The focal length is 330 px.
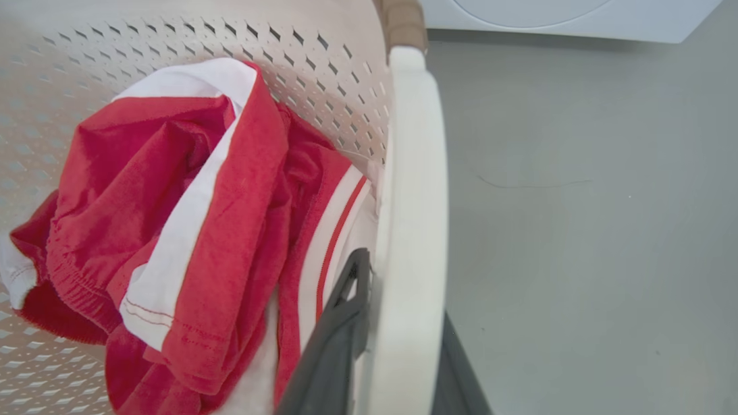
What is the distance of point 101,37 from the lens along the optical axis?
0.526 feet

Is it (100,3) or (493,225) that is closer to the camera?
(100,3)

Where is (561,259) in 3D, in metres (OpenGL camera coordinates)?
(0.112, -0.030, -0.190)

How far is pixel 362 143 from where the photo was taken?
6.90 inches

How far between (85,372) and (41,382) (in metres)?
0.023

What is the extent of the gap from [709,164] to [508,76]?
0.407 feet

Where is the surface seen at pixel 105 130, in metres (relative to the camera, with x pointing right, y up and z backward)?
(-0.136, 0.040, -0.170)

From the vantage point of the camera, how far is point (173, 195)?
7.32 inches

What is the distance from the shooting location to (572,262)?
0.189m

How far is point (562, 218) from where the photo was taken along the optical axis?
19.3 centimetres

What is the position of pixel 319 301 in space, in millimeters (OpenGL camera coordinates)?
(-24, -45, -161)

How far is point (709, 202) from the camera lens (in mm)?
173

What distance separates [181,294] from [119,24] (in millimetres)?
130

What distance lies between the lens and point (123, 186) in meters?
0.170

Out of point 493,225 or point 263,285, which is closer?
point 263,285

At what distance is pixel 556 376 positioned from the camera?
0.598 feet

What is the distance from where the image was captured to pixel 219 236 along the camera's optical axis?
138mm

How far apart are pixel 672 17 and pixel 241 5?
215mm

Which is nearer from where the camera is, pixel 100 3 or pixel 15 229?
pixel 100 3

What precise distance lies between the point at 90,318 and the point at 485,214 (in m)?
0.236

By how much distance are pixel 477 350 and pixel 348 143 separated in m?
0.141
